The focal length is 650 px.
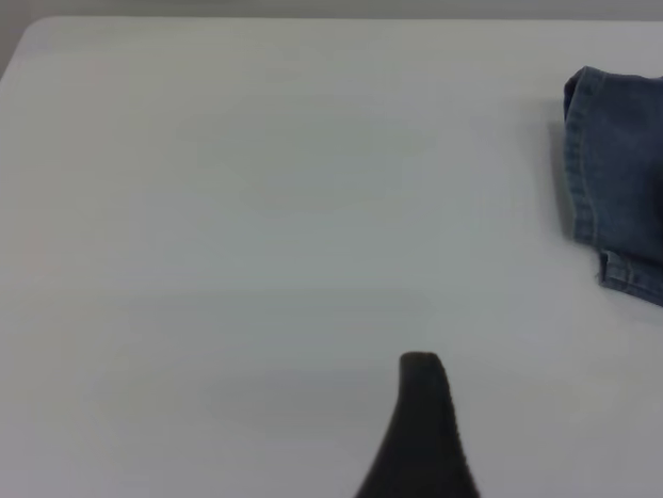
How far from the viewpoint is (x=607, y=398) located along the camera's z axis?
451 millimetres

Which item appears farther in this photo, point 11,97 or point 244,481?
point 11,97

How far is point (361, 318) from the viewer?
492 millimetres

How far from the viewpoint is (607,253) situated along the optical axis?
1.698ft

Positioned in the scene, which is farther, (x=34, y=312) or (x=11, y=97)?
(x=11, y=97)

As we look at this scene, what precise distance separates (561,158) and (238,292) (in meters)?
0.31

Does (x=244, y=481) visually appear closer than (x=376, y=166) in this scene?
Yes

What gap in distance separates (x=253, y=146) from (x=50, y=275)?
0.20 meters

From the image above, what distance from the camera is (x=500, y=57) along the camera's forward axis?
0.67m

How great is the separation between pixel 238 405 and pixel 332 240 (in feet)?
0.52

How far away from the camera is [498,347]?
1.558ft

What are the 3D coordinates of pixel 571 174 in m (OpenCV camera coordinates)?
(0.207, -0.064, 0.563)

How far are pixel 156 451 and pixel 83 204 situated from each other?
234mm

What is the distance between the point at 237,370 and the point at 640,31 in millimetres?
557

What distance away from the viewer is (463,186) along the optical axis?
569mm

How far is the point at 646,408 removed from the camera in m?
0.45

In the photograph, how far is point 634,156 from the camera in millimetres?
568

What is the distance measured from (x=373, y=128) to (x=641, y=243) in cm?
25.1

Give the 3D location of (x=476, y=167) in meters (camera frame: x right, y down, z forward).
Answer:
(0.130, -0.072, 0.582)

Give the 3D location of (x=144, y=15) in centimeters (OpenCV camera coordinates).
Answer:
(-21.0, -26.3, 74.8)

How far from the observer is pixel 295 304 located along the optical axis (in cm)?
50.0
